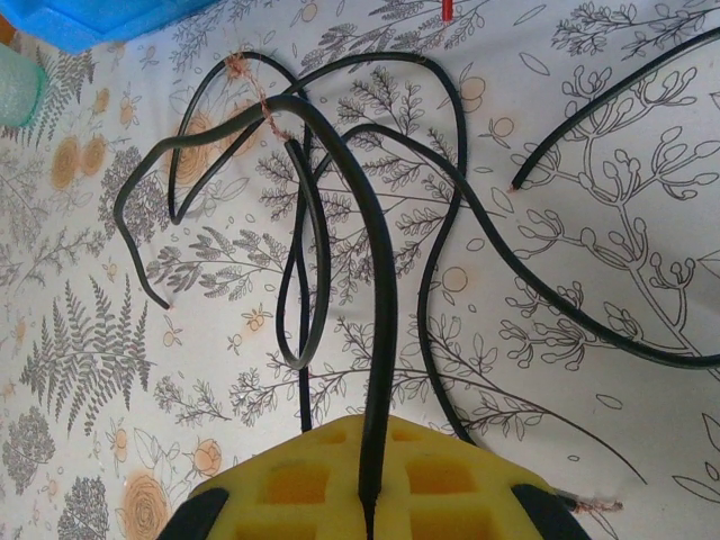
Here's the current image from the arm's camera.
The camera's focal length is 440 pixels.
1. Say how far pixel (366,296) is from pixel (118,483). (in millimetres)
186 millimetres
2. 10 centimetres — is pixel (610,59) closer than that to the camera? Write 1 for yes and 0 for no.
0
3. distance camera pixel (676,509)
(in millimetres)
113 millimetres
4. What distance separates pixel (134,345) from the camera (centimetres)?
24.7 centimetres
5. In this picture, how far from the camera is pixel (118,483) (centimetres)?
23.9 centimetres
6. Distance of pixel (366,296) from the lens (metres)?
0.171 metres
